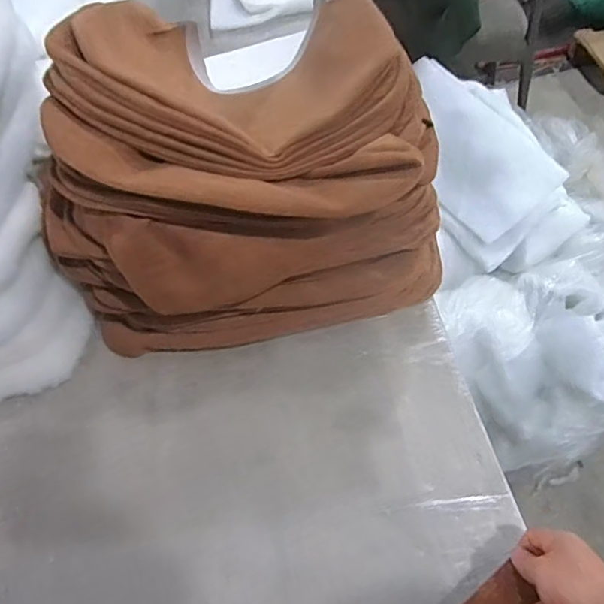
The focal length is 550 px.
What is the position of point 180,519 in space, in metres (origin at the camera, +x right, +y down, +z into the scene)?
(-0.140, 0.253, 0.685)

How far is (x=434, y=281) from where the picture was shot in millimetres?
830

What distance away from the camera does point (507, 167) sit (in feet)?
4.057

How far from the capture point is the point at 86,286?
2.522 feet

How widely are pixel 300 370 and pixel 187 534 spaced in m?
0.235

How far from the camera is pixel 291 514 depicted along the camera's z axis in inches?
26.25

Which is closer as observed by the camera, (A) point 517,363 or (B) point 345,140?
(B) point 345,140

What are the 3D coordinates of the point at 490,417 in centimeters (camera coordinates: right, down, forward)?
(39.9, 24.1, 114.5)

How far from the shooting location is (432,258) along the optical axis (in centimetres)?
83.2

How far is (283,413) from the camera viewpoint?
735 millimetres

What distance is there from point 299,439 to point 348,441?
63mm

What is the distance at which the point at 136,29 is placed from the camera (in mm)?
667

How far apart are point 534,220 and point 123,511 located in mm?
1041

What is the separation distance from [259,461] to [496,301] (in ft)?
2.193

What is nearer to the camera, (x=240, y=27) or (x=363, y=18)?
(x=363, y=18)

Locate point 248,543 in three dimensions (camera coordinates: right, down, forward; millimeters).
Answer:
(-58, 273, 660)

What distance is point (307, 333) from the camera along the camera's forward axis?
2.623 ft

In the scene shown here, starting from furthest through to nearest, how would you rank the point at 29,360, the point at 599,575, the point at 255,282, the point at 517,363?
the point at 517,363
the point at 29,360
the point at 255,282
the point at 599,575

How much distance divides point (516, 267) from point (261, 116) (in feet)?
2.729

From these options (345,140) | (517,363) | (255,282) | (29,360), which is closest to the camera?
(345,140)

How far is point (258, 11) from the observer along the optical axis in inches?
48.87

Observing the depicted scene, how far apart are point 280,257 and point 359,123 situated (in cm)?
18.6
